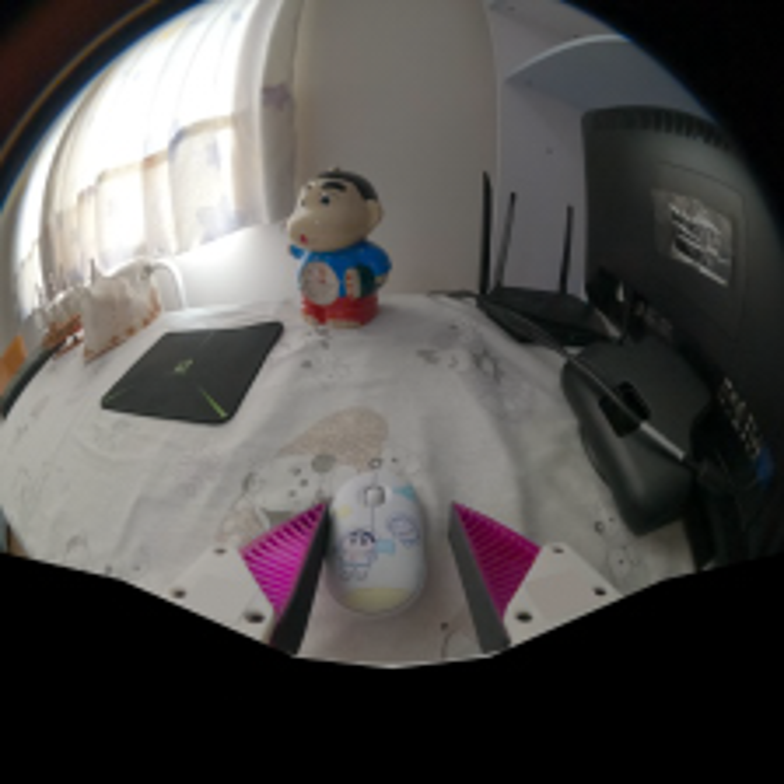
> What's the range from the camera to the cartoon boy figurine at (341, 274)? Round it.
15 inches
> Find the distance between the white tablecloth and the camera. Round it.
13 inches
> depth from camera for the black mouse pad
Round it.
13 inches
